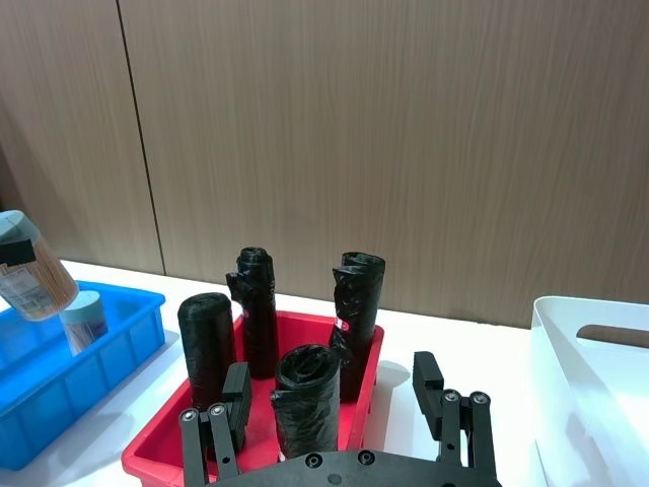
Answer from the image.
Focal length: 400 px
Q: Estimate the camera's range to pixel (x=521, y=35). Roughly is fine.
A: About 0.46 m.
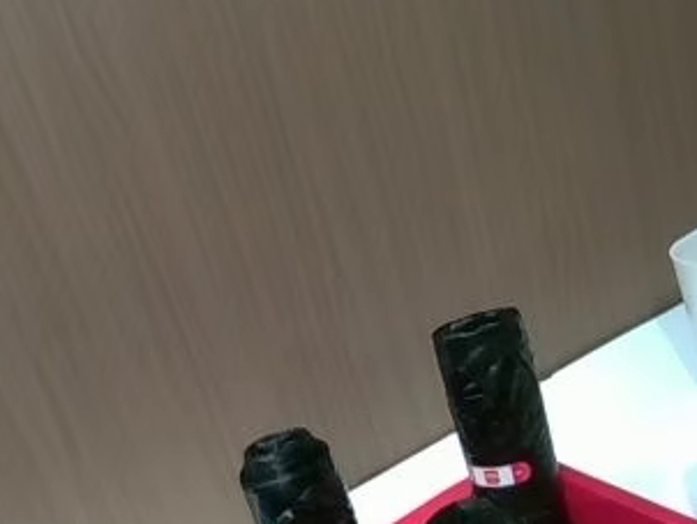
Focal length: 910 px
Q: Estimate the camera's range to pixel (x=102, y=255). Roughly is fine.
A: About 0.54 m.
